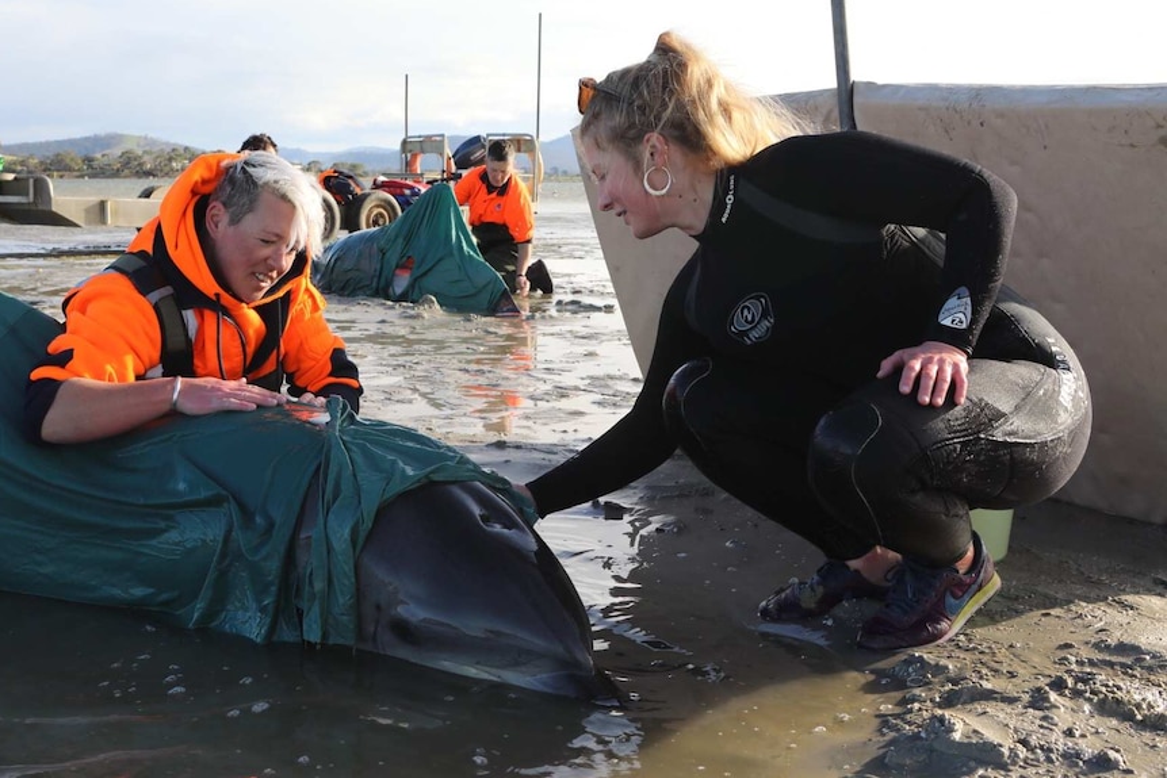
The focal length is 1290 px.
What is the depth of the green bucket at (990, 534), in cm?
355.9
